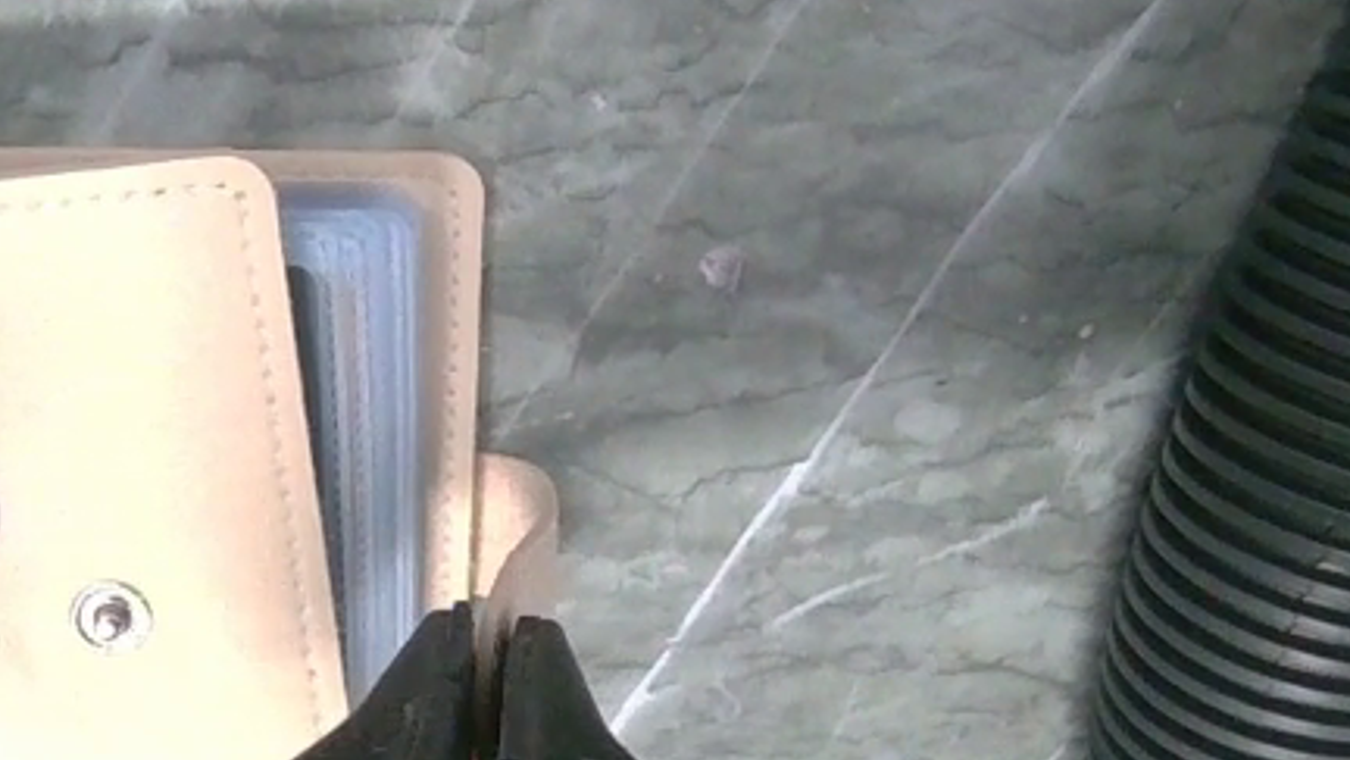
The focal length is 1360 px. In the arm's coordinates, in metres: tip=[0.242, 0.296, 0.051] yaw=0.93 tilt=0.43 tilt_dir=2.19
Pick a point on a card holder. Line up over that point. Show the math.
Card holder: at (26, 298)
Spot straight below the gripper: (468, 515)
Error right in the image: about -0.045 m
Error up in the image: about 0.037 m
Image right, in the arm's axes = (cos(yaw), sin(yaw)) = (cos(0.93), sin(0.93)) = (0.598, 0.802)
Image up, in the arm's axes = (-sin(yaw), cos(yaw)) = (-0.802, 0.598)
Move = error right * image right + error up * image up = -0.045 * (0.598, 0.802) + 0.037 * (-0.802, 0.598) = (-0.057, -0.014) m
Goal = tip + move = (0.242, 0.296) + (-0.057, -0.014) = (0.185, 0.282) m
Length of the move = sqrt((-0.057)^2 + (-0.014)^2) = 0.059 m
Already lined up (within 0.02 m)? 0.059 >= 0.02, so no
